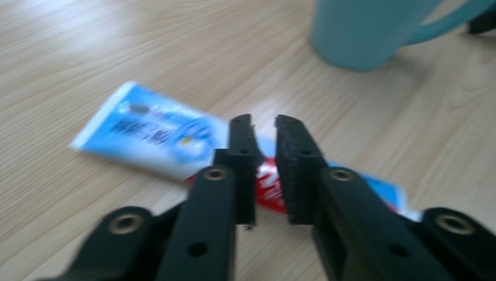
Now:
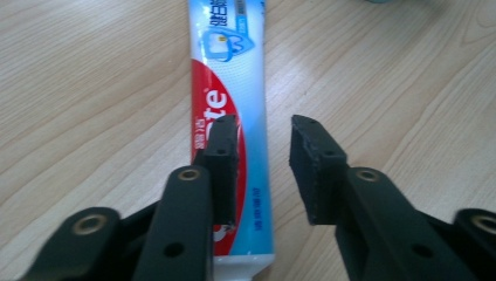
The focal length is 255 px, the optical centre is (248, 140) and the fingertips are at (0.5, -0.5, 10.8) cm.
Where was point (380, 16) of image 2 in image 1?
[367, 85]
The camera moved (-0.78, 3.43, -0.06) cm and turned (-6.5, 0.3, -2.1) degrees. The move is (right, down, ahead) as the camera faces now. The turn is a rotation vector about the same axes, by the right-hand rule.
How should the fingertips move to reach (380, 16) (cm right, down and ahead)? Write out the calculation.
In image 1: (367, 85)
Lens distortion: small
Without the rotation = (367, 85) rotated by (6.5, -0.3, 2.1) degrees = (372, 59)
Parallax in y = 59 − 16 = 43 px
Pixels from centre = 59 − 140 = -81 px
Depth = (focal length × move down − pixels from centre × move ahead) ÷ parallax = (255 × 3.43 − (-81) × (-0.06)) ÷ 43 = (874.65 − 4.86) ÷ 43 = 869.79 ÷ 43 = 20.2 cm
Right of the camera ≈ 10.6 cm
Down from the camera ≈ -9.9 cm
Offset = (right, down, depth) − fingertips = (10.6, -9.9, 20.2) − (0.5, -0.5, 10.8) = (10.1, -9.4, 9.4) cm
Is that point where the fingertips would close? no
